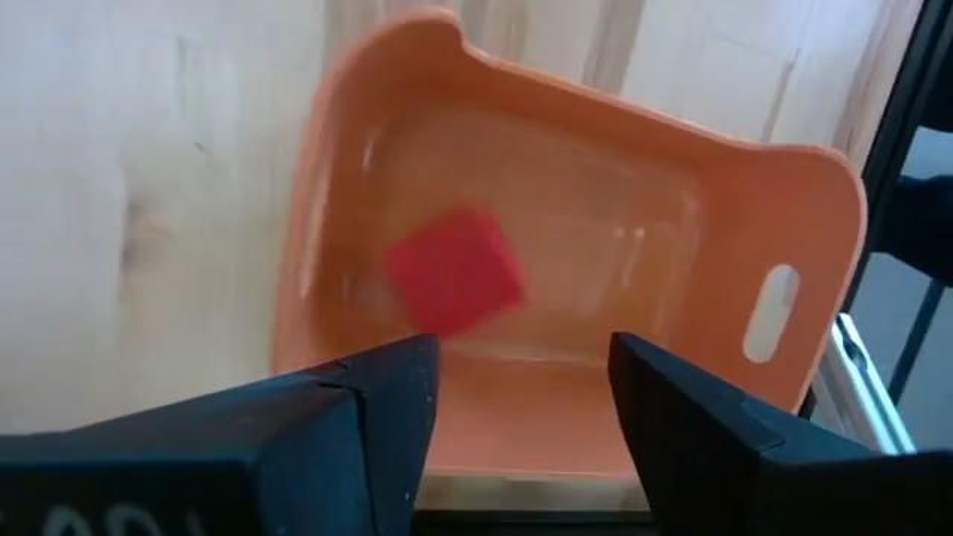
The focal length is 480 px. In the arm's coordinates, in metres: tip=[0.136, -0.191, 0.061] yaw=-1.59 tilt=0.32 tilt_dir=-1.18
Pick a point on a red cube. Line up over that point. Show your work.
Red cube: at (457, 268)
Where the gripper would land: (458, 289)
Offset right in the picture ≈ 0.000 m
Offset up in the picture ≈ 0.008 m
Picture right, in the arm's axes = (cos(yaw), sin(yaw)) = (cos(-1.59), sin(-1.59)) = (-0.019, -1.000)
Picture up, in the arm's axes = (-sin(yaw), cos(yaw)) = (1.000, -0.019)
Move = offset right × picture right + offset up × picture up = 0.000 × (-0.019, -1.000) + 0.008 × (1.000, -0.019) = (0.008, 0.000) m
New position = tip + move = (0.136, -0.191) + (0.008, 0.000) = (0.144, -0.191) m
Distance to move = √(0.008² + 0.000²) = 0.008 m
Lined up before the move (within 0.02 m)? 0.008 < 0.02, so yes
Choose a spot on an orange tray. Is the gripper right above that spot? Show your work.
Orange tray: at (775, 210)
Where the gripper would land: (458, 289)
Offset right in the picture ≈ 0.101 m
Offset up in the picture ≈ 0.028 m
Picture right, in the arm's axes = (cos(yaw), sin(yaw)) = (cos(-1.59), sin(-1.59)) = (-0.019, -1.000)
Picture up, in the arm's axes = (-sin(yaw), cos(yaw)) = (1.000, -0.019)
Move = offset right × picture right + offset up × picture up = 0.101 × (-0.019, -1.000) + 0.028 × (1.000, -0.019) = (0.026, -0.102) m
New position = tip + move = (0.136, -0.191) + (0.026, -0.102) = (0.162, -0.293) m
Distance to move = √(0.026² + (-0.102)²) = 0.105 m
Lined up (within 0.02 m)? 0.105 ≥ 0.02, so no
